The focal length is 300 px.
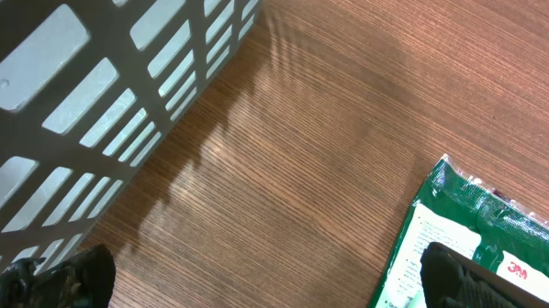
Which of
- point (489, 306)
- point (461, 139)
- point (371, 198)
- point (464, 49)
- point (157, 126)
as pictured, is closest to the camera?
point (489, 306)

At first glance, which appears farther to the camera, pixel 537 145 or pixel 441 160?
pixel 537 145

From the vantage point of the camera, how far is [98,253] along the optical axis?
8.6 centimetres

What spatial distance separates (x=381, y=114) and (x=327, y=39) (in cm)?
8.2

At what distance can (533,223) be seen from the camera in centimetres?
24.2

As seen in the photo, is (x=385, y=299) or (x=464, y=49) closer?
(x=385, y=299)

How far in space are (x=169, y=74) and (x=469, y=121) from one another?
253 millimetres

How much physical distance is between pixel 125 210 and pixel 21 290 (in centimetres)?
15.8

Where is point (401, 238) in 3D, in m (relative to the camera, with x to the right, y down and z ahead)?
(0.096, 0.065, 0.226)

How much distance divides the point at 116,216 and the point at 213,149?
0.086 metres

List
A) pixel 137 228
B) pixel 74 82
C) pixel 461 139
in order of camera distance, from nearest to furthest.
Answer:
1. pixel 74 82
2. pixel 137 228
3. pixel 461 139

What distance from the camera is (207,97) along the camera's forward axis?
24.2cm

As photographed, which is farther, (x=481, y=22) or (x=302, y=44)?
(x=481, y=22)

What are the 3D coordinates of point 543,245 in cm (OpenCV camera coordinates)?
(21.4, 7.3, 23.7)

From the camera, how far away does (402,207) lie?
23.9cm

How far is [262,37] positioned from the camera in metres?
0.260

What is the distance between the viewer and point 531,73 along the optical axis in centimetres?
28.3

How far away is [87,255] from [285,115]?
0.185 metres

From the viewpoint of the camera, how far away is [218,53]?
7.64 inches

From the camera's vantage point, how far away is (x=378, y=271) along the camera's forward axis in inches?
8.89

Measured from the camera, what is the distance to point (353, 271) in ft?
0.735

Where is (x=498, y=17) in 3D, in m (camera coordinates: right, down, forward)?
(0.220, -0.134, 0.294)

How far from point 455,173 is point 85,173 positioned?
0.848 feet
